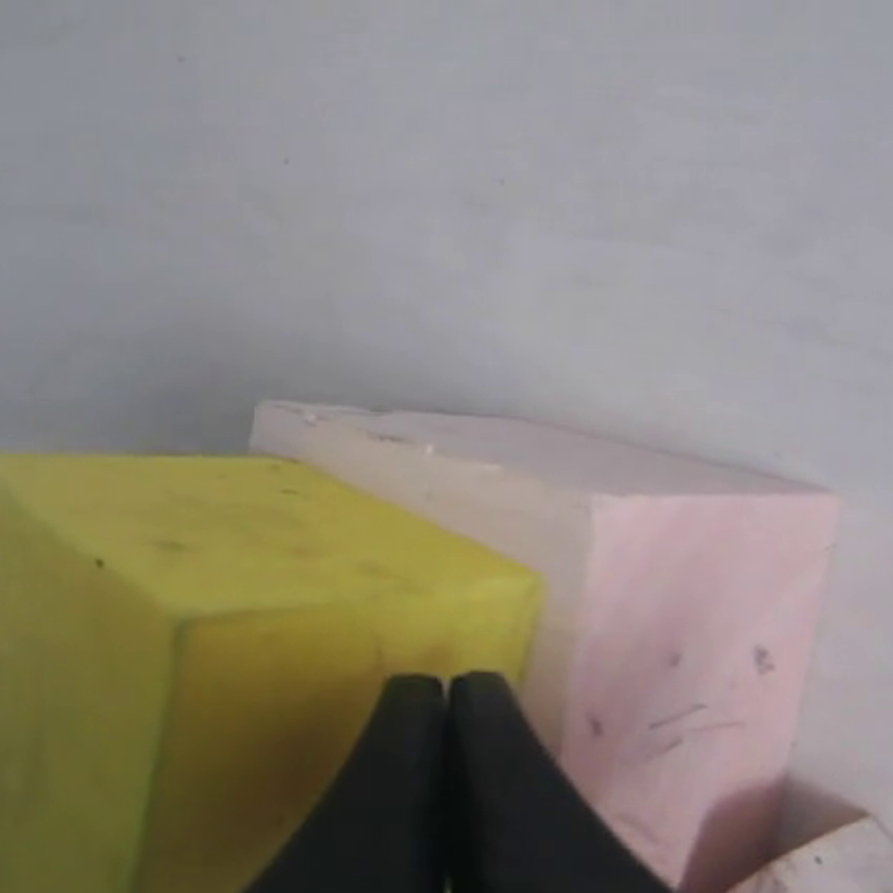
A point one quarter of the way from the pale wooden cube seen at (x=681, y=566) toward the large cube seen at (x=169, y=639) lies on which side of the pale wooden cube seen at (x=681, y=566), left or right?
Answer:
Left.
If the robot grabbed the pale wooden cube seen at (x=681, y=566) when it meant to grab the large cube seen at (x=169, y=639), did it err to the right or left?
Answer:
Right.
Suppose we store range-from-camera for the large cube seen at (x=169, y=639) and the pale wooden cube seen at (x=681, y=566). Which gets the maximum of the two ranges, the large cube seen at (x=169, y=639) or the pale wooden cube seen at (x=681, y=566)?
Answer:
The pale wooden cube.
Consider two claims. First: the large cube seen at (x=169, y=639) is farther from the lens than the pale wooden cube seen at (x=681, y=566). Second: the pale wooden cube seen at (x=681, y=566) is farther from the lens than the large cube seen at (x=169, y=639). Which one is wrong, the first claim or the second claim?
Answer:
The first claim.
